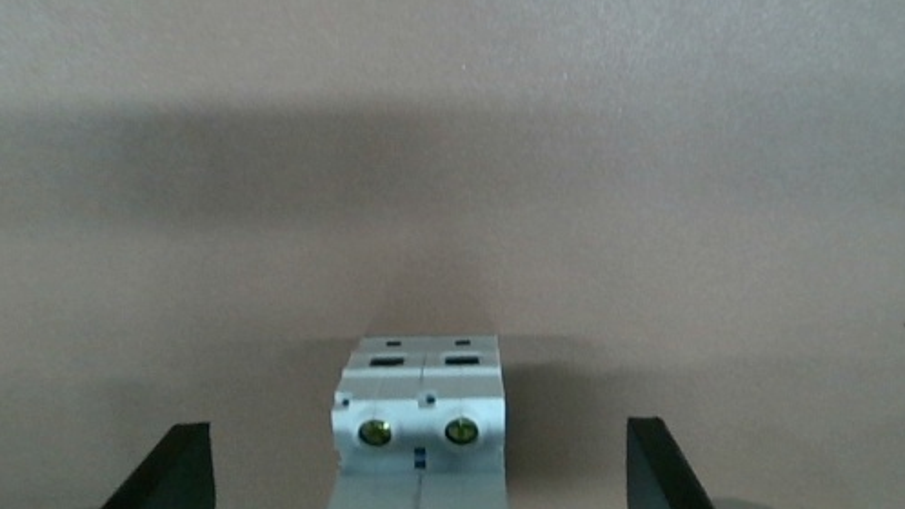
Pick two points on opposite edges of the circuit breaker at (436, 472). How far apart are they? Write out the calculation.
Actual size ≈ 3.4 cm
Edge pixels: (338, 472), (504, 472)
Apparent size = 504 - 338 = 166 px
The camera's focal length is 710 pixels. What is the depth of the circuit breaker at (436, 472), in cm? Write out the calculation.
Distance = focal length · actual size / apparent size = 710 · 3.4 / 166 = 14.5 cm
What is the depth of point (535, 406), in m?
0.189
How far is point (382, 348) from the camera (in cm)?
17.9
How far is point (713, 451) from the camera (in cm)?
19.1
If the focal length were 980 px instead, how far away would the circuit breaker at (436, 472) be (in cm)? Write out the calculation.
Distance = focal length · actual size / apparent size = 980 · 3.4 / 166 = 20.1 cm
